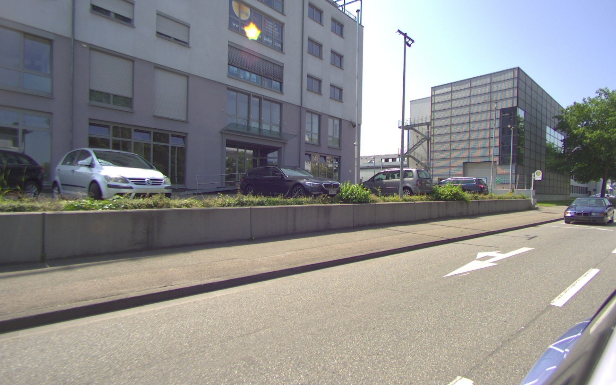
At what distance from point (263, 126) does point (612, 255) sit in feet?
64.2

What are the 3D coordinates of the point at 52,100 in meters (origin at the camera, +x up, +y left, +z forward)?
(3.74, 11.12, 14.07)

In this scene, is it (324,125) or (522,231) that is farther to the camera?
(324,125)

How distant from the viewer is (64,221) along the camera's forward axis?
5761 millimetres

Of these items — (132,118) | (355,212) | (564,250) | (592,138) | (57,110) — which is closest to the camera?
(564,250)

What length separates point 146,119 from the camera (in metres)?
17.0

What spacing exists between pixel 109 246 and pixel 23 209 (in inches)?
60.4

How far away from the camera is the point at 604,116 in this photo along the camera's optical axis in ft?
126

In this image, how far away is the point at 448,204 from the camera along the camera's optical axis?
15822 millimetres

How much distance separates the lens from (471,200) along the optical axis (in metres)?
17.6

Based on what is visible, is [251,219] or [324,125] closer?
[251,219]

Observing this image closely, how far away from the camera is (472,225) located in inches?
522

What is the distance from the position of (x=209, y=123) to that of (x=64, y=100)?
7266mm

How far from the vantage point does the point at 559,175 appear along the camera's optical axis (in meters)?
51.9

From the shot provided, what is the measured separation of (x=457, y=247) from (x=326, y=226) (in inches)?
149

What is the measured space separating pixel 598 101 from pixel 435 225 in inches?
1671

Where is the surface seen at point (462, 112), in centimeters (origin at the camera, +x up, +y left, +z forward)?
(973, -2110, 4227)

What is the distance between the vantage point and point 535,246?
8.80 meters

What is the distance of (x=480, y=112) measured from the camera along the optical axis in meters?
40.6

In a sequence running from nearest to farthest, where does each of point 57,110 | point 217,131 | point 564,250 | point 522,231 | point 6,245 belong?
point 6,245 < point 564,250 < point 522,231 < point 57,110 < point 217,131

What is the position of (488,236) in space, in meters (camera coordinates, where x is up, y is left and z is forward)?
(-1.58, -6.35, 10.94)

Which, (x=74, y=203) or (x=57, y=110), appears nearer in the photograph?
(x=74, y=203)

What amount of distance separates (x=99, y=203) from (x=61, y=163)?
3677 millimetres
